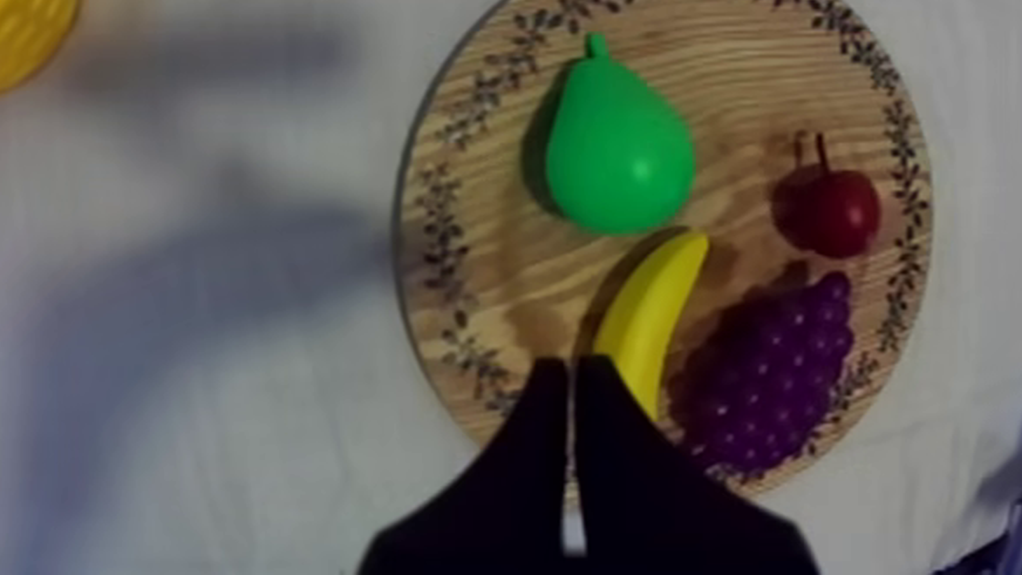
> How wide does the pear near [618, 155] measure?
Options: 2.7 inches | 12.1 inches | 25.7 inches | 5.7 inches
2.7 inches
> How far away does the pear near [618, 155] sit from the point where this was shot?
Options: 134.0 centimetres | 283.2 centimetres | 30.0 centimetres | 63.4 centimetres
30.0 centimetres
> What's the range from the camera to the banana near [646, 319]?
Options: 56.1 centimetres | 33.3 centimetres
33.3 centimetres
